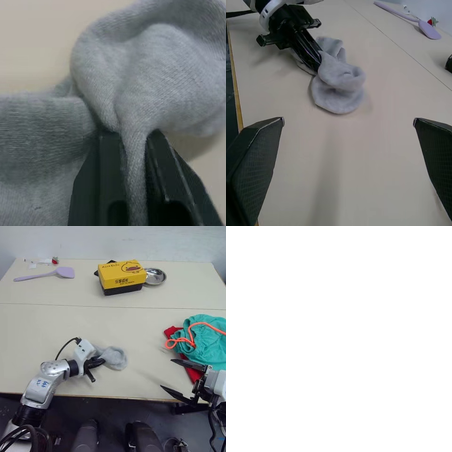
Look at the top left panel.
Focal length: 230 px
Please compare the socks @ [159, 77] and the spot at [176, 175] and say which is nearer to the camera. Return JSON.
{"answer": "spot at [176, 175]"}

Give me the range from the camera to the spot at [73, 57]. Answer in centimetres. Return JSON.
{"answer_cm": 10.0}

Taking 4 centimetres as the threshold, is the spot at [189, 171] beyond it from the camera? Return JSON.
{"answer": true}

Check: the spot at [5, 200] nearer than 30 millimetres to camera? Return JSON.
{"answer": false}

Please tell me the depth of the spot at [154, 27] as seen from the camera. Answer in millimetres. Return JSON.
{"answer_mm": 99}

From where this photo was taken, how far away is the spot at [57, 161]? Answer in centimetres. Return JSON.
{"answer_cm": 8.3}

